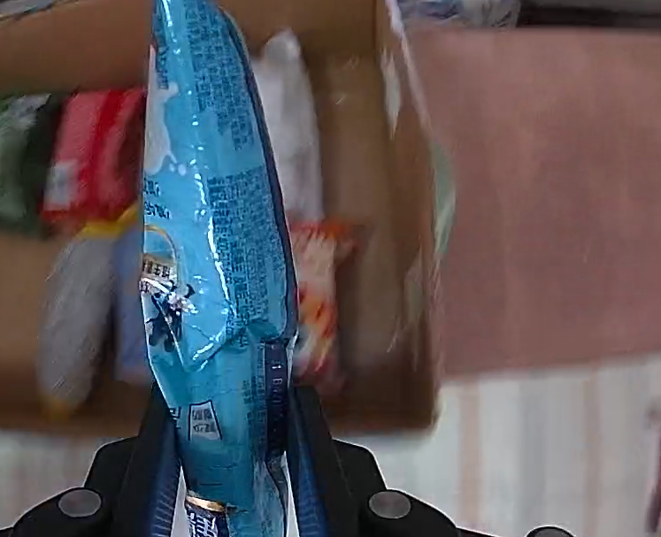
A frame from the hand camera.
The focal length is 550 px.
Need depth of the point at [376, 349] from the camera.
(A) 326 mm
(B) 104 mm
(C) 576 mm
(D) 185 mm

(A) 326 mm

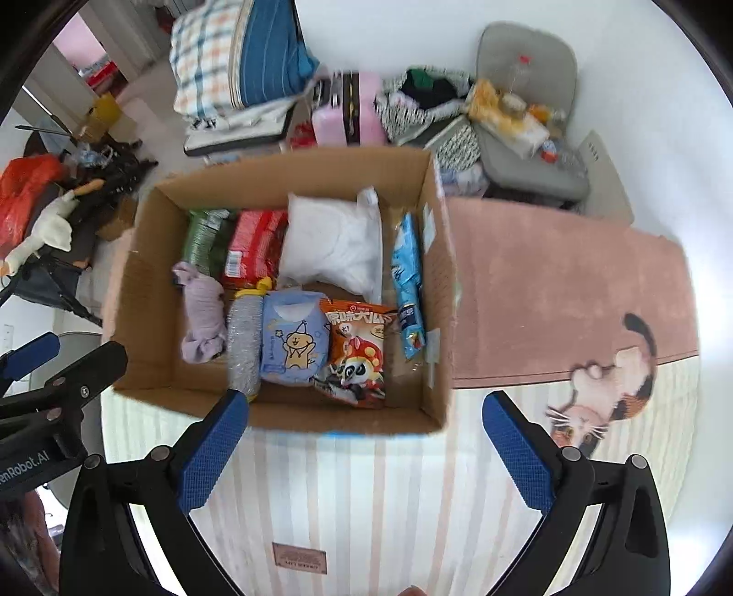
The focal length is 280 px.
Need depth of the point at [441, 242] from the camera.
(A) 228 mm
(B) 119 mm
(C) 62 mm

(A) 228 mm

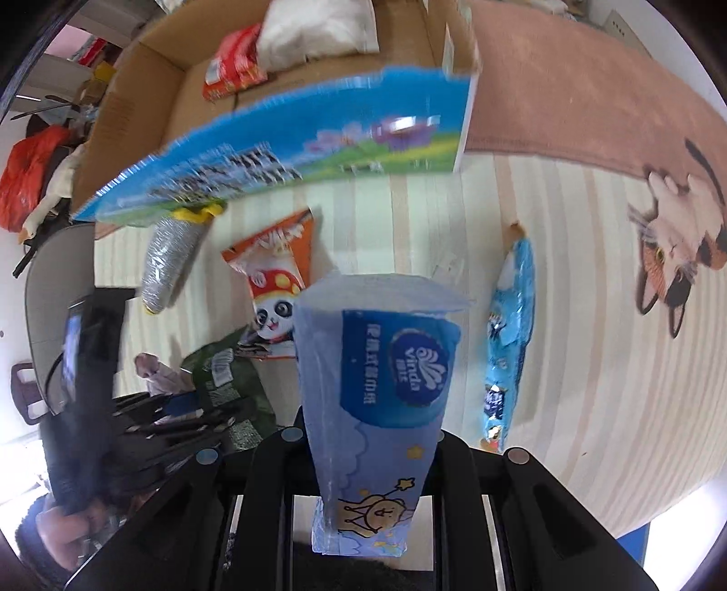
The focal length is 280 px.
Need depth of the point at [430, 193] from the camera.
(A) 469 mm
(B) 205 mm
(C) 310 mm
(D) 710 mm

(B) 205 mm

